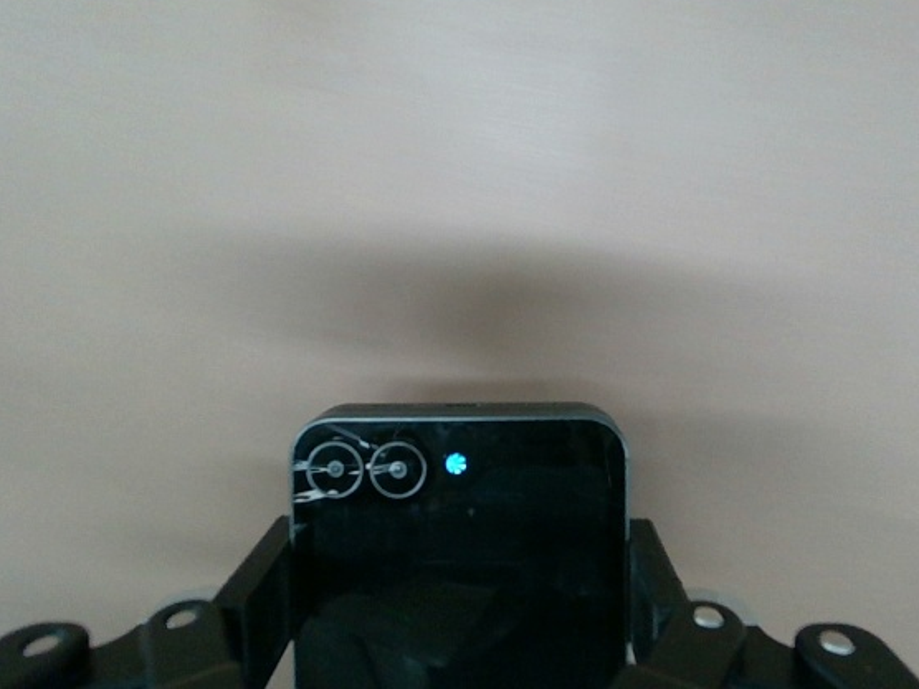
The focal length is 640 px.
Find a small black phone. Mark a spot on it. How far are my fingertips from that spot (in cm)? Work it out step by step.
Where the fingertips would meet: pixel (464, 541), depth: about 16.4 cm
Small black phone: pixel (460, 531), depth: about 13.1 cm
Ahead = object depth - fingertip depth = 13.1 - 16.4 = -3.3 cm
Right of the fingertips: about 0.1 cm
Down from the fingertips: about -1.5 cm
Straight-line distance = sqrt(ahead^2 + right^2 + down^2) = sqrt((-3.3)^2 + 0.1^2 + (-1.5)^2) = 3.6 cm
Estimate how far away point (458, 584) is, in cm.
13.1
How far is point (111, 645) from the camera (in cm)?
11.0
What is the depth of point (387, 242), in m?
0.200
